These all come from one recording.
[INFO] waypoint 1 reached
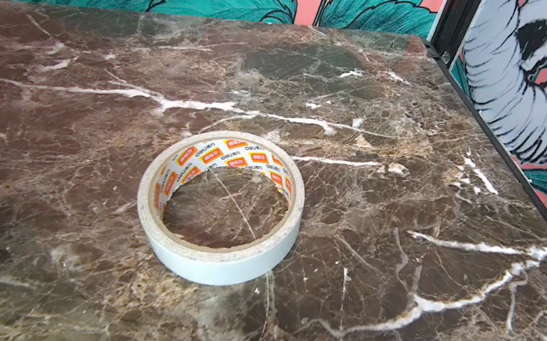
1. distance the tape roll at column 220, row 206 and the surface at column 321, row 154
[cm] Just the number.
8.6
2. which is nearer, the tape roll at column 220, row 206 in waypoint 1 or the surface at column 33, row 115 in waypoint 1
tape roll at column 220, row 206 in waypoint 1
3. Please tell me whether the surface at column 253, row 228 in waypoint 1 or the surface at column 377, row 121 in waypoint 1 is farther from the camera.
surface at column 377, row 121 in waypoint 1
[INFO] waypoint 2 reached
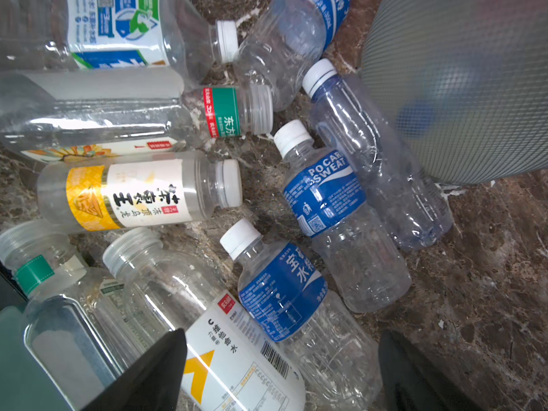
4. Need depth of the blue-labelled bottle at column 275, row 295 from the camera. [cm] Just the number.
16.5
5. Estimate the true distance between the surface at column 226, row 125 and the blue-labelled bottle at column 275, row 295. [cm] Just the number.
13.9
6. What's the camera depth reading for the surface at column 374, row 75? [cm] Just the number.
23.1
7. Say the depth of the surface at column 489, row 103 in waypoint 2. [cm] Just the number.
14.3
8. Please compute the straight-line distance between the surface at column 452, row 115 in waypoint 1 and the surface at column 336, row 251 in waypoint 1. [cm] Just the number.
19.3
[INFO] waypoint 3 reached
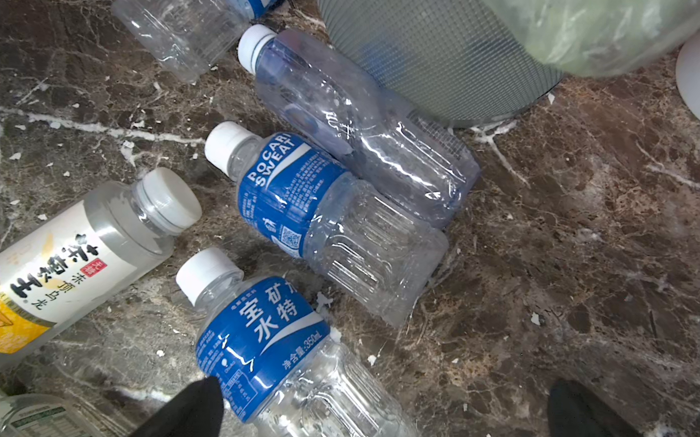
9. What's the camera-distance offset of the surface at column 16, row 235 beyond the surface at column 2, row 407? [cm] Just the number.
6.0
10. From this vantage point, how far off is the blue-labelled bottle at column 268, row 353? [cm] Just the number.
17.8
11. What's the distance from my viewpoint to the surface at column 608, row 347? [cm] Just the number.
21.4
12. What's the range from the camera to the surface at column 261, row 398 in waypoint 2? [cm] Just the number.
15.3
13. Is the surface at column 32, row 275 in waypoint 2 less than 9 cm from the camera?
no
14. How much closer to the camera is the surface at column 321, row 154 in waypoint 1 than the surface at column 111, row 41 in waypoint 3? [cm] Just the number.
5.1
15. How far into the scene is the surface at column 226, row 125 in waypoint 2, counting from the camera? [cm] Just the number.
20.5
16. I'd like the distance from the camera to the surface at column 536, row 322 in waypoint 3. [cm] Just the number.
22.2
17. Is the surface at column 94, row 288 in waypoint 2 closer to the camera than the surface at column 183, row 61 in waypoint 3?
yes
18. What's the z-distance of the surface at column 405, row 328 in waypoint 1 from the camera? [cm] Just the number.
16.2
